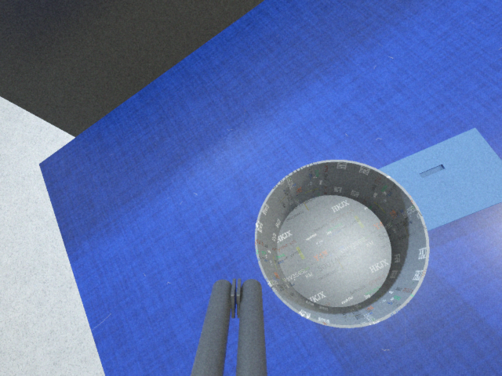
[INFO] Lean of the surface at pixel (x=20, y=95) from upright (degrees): 0
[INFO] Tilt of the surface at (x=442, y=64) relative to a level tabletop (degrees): 0
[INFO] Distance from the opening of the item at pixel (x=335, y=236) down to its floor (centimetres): 9.7
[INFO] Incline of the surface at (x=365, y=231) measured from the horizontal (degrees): 0
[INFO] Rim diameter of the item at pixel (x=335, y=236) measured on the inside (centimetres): 11.4
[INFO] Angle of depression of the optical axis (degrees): 68
